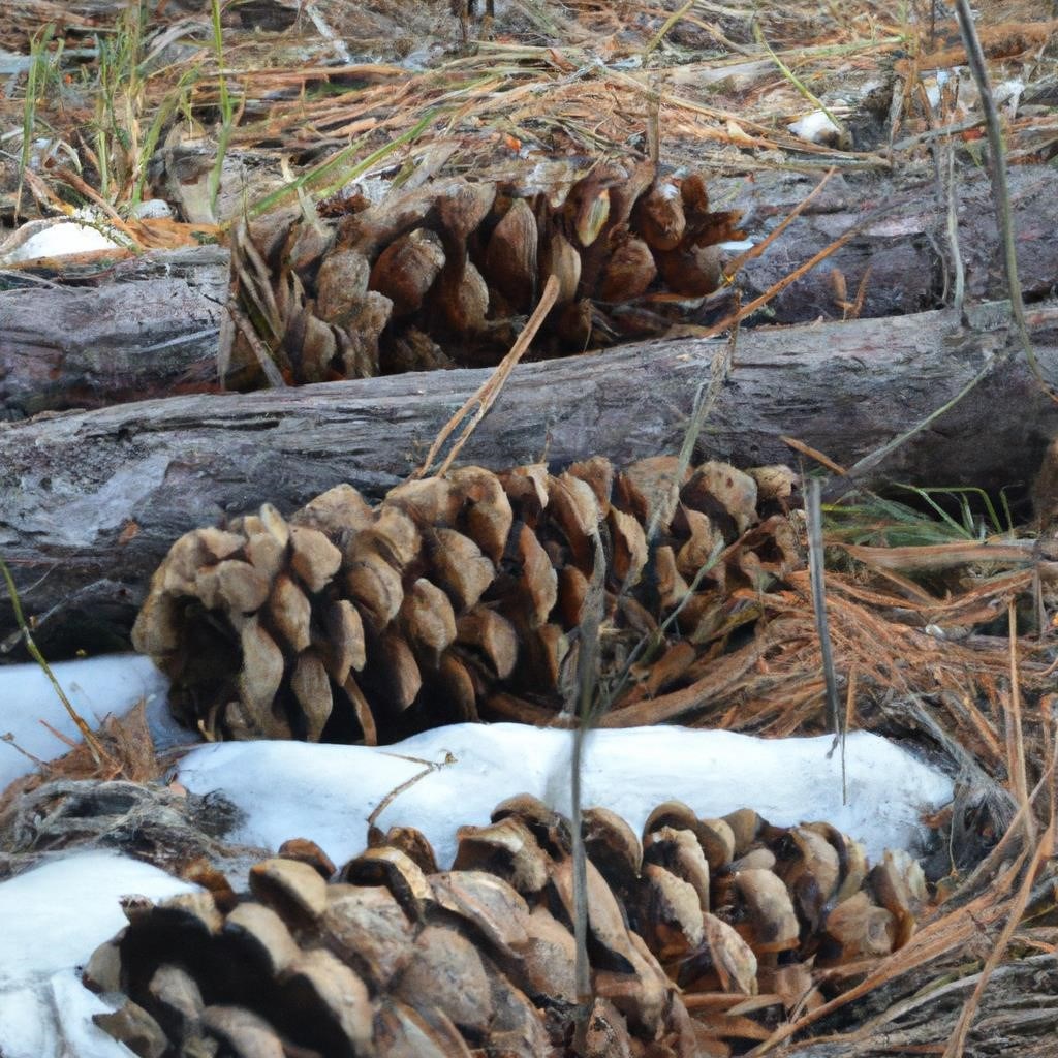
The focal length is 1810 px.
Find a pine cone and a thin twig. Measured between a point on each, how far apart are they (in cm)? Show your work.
Pine cone: pixel (455, 600), depth ≈ 63.7 cm
Thin twig: pixel (820, 620), depth ≈ 55.8 cm
Difference across the image ≈ 11.6 cm
Depth difference = 63.7 − 55.8 = 7.9 cm
Total distance = √(difference across the image² + depth difference²) = √(11.6² + 7.9²) = 14.0 cm
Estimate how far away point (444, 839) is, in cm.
59.1
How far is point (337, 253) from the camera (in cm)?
74.5
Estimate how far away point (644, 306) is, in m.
0.802
